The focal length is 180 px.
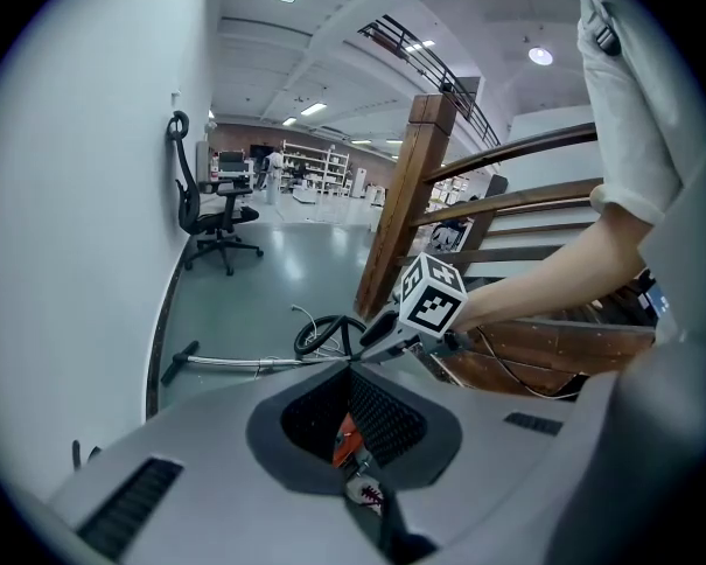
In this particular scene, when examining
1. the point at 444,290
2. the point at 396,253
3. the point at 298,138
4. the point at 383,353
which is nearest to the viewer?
the point at 444,290

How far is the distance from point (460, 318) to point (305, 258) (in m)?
1.605

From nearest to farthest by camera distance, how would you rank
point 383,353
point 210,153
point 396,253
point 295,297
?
point 383,353
point 396,253
point 295,297
point 210,153

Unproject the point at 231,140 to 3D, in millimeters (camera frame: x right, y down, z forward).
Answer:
(-3588, -4231, 3714)

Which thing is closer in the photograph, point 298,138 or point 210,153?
point 210,153

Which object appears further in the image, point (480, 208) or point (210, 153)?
point (210, 153)

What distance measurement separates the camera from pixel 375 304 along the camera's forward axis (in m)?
1.115

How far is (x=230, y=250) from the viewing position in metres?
1.488

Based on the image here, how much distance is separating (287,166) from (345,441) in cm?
605.1

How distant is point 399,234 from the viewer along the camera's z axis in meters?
0.843

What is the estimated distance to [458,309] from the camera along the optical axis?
202 mm

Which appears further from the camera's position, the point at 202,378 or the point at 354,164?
the point at 354,164

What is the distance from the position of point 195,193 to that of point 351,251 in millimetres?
1632

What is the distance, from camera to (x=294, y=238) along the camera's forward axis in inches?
79.93

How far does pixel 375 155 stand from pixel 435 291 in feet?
21.583

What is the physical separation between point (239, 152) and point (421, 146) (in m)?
4.814

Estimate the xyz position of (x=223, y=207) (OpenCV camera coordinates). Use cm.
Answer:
(-90.0, -52.5, 100.2)

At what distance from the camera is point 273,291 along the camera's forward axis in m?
1.203

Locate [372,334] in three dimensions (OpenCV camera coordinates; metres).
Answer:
(0.038, 0.099, 0.328)

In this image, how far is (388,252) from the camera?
0.920m

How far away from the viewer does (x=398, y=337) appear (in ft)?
0.832

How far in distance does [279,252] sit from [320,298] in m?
0.756

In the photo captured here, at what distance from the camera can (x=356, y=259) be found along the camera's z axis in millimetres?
1948
